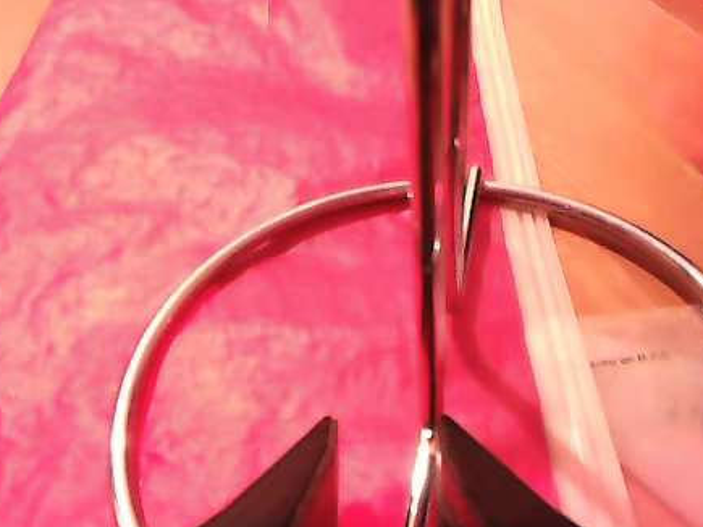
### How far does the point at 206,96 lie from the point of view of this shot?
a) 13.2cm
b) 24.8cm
b)

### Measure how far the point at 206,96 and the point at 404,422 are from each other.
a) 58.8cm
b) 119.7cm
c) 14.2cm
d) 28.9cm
c)

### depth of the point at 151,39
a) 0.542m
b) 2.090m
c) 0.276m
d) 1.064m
c)

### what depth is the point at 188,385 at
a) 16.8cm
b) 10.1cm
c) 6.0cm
a)

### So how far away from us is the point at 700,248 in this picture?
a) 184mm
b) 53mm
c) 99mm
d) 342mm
a)

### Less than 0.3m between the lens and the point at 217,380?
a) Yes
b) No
a)

